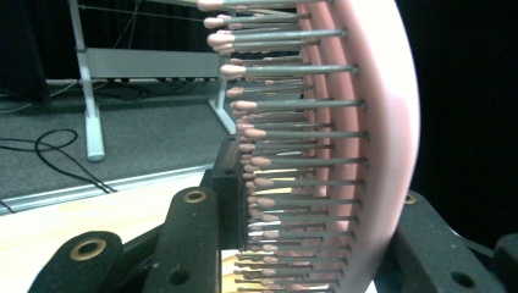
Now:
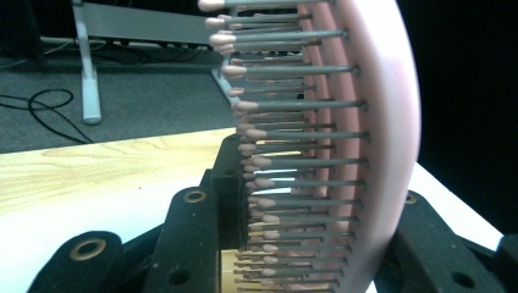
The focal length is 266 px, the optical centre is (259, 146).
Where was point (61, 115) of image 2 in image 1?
[66, 154]
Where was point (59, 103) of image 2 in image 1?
[64, 142]
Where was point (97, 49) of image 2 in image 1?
[99, 88]
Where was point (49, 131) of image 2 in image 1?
[55, 171]
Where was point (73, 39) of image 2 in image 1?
[77, 80]
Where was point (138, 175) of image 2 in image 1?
[145, 222]
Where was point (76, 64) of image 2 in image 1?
[79, 103]
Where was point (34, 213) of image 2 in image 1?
hidden
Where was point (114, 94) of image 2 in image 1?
[116, 130]
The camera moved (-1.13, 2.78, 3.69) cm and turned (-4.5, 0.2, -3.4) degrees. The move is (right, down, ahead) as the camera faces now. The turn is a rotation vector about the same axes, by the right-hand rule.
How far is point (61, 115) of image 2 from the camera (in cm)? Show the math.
In image 1: (66, 154)
Lens distortion: small
Without the rotation = (66, 154) rotated by (4.5, -0.2, 3.4) degrees = (65, 122)
Shift in y = 122 - 115 = 7 px, too small to triangulate
Depth by eye ≈ 116.5 cm
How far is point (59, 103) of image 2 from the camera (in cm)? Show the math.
In image 1: (64, 142)
Lens distortion: small
Without the rotation = (64, 142) rotated by (4.5, -0.2, 3.4) degrees = (63, 109)
Shift in y = 109 - 103 = 6 px, too small to triangulate
Depth by eye ≈ 121.8 cm
